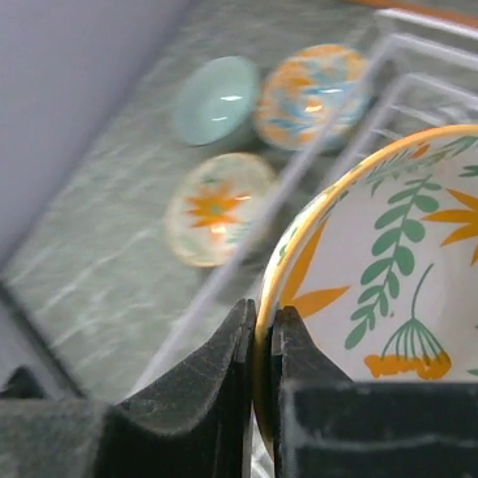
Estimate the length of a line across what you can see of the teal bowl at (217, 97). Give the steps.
Real size ≈ 9.6 cm
Opposite edges: (212, 144), (219, 57)
Apparent size = √((219 − 212)² + (144 − 57)²) = 87 px
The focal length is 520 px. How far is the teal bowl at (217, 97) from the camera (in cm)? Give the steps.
Distance from the camera = focal length × real size / apparent size = 520 × 9.6 / 87 = 57.4 cm
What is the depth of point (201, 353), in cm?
10.1
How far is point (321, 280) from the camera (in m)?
0.158
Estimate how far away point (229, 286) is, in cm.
52.9
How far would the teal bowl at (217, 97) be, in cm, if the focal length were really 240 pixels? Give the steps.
Distance from the camera = focal length × real size / apparent size = 240 × 9.6 / 87 = 26.5 cm
